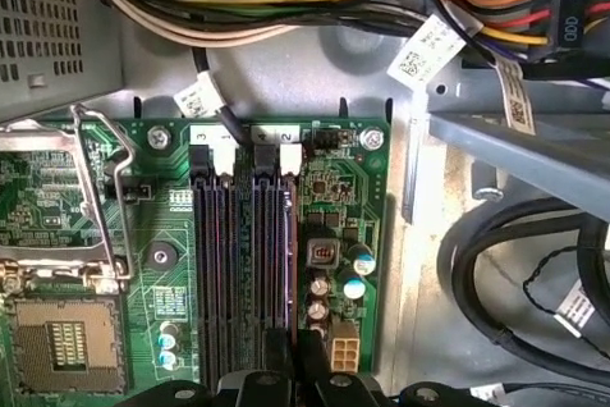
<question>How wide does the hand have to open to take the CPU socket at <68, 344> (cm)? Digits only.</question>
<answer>4.1</answer>
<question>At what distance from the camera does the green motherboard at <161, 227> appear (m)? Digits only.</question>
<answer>0.181</answer>
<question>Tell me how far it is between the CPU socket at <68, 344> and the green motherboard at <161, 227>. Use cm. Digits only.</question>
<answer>6.2</answer>
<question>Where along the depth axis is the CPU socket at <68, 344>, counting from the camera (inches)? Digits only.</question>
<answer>7.6</answer>
